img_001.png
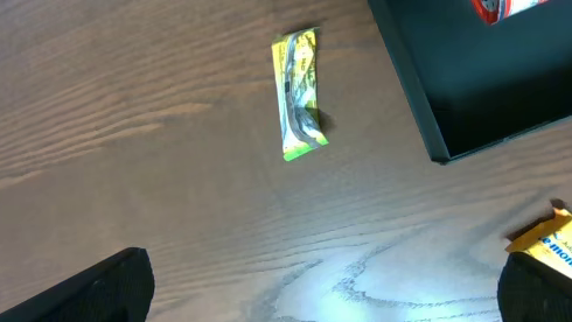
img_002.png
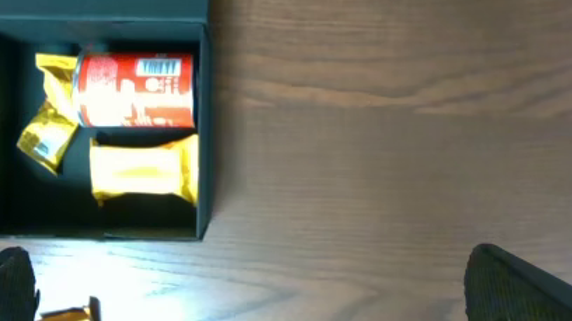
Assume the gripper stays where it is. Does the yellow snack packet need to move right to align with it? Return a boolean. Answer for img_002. True
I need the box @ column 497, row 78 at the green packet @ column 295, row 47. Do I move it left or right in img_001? left
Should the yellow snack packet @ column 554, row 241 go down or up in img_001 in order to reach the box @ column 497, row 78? up
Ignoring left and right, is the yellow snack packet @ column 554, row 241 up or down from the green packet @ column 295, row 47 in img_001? down
